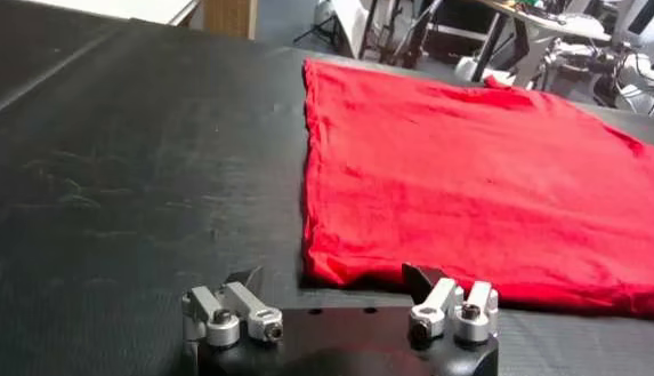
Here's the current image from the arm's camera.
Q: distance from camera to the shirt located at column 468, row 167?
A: about 15.8 inches
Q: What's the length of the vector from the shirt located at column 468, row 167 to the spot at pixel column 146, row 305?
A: about 13.0 inches
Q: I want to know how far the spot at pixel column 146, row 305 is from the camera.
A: about 8.0 inches
